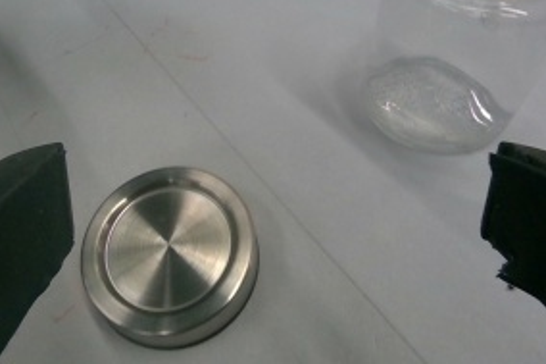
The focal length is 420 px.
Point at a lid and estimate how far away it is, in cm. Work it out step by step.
Pixel: (170, 255)
Edges: (107, 321), (235, 193)
Size in pixels = √((235 - 107)² + (321 - 193)²) = 181 px
Real size ≈ 6.9 cm
Depth = focal length × real size / size in pixels = 420 × 6.9 / 181 = 16.0 cm
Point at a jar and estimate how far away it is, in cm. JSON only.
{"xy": [491, 27], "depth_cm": 15.5}
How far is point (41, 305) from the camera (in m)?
0.176
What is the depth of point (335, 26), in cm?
27.0
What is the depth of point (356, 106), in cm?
22.9
